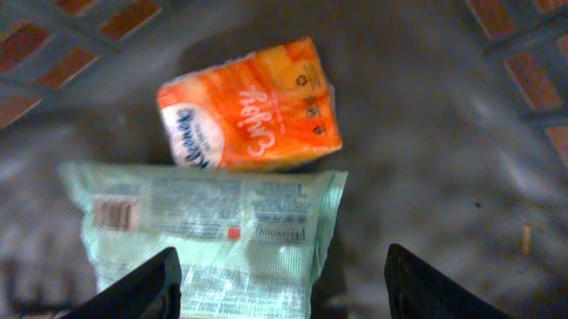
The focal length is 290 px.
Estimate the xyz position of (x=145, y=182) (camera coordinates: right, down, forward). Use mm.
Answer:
(-61, 10, 127)

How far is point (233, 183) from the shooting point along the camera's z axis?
0.122m

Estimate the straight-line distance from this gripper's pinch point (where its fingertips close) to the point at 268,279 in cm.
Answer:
2.5

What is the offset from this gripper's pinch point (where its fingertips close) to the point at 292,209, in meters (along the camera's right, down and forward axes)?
(0.004, -0.013, 0.023)

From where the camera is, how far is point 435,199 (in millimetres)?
149

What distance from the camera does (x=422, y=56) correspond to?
142 millimetres

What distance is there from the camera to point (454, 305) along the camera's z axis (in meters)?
0.062

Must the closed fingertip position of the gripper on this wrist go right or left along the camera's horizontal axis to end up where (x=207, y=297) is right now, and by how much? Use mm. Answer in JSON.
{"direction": "left", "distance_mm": 31}

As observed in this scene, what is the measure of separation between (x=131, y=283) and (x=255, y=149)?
0.226 ft

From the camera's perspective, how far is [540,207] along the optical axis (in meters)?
0.144

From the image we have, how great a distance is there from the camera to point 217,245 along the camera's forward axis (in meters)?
0.119

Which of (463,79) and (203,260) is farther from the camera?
(463,79)

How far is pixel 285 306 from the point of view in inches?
4.50

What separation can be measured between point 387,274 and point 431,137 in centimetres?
8.3

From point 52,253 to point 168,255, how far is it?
0.435ft

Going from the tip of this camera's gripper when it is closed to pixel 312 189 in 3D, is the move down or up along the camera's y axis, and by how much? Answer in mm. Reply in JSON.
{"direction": "up", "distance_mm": 22}

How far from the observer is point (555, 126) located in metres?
0.127

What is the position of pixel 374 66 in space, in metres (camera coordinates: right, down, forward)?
(0.046, -0.048, 0.146)

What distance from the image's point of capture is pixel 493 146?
0.144m

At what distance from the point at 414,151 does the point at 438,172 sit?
1.7cm

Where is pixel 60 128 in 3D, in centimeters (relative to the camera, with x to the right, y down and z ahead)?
(-11.9, -1.7, 15.2)

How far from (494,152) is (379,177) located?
0.058 m

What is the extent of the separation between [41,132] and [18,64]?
0.052 meters

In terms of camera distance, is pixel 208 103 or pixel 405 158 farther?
pixel 405 158

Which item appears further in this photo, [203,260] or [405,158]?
[405,158]
